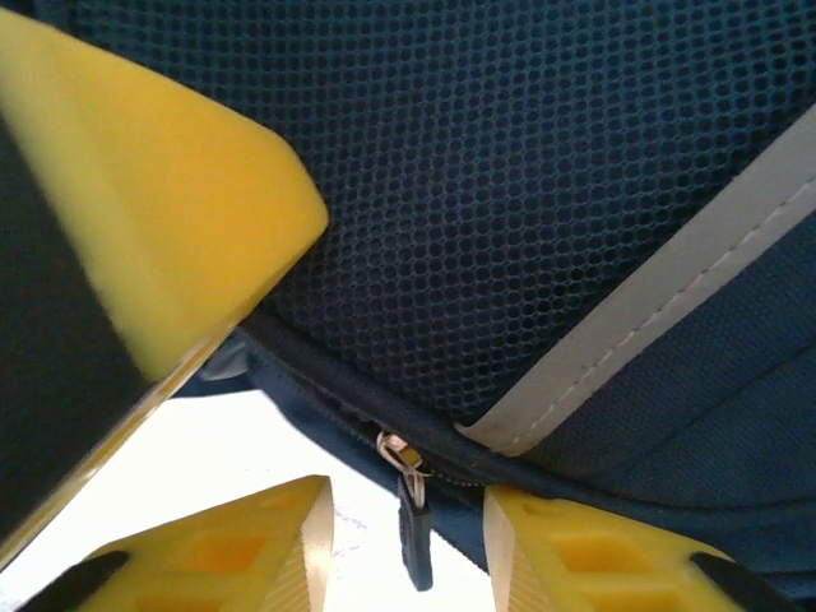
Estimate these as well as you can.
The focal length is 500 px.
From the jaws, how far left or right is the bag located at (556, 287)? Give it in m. 0.023 metres right, more or less.
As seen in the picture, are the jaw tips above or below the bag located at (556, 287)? In the picture, the jaw tips are below the bag located at (556, 287).
